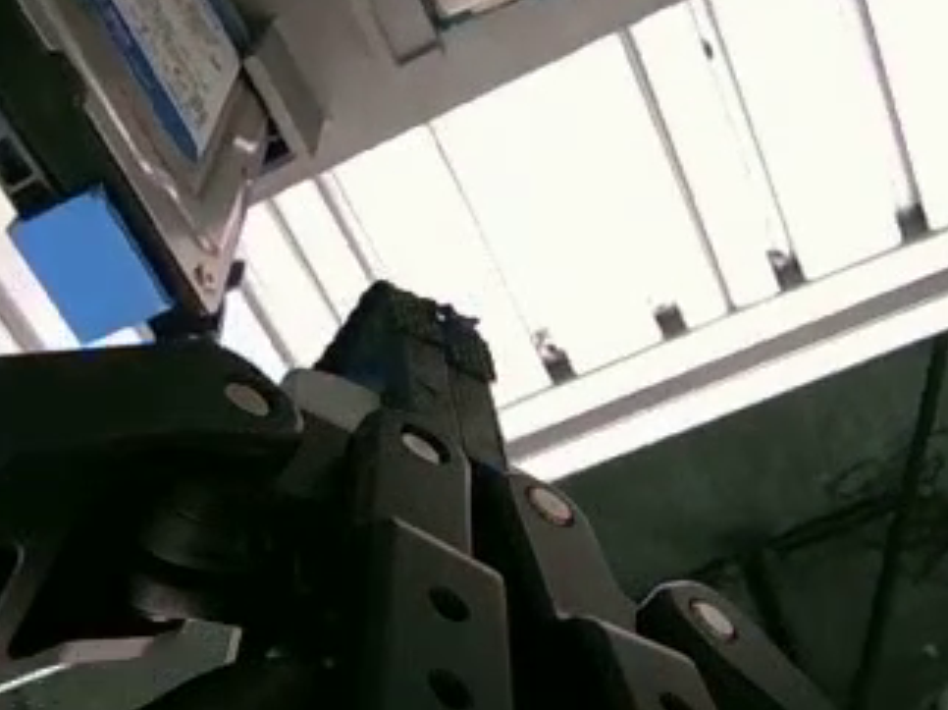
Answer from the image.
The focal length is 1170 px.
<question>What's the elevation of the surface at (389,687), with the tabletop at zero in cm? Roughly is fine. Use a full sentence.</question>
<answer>Relative to the tabletop, the height of the surface at (389,687) is 30 cm.</answer>
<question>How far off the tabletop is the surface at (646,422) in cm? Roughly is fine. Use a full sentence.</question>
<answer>Measured up from the tabletop, the surface at (646,422) is at 0 cm.</answer>
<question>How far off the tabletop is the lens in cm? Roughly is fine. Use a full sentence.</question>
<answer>The camera is 35 cm above the tabletop.</answer>
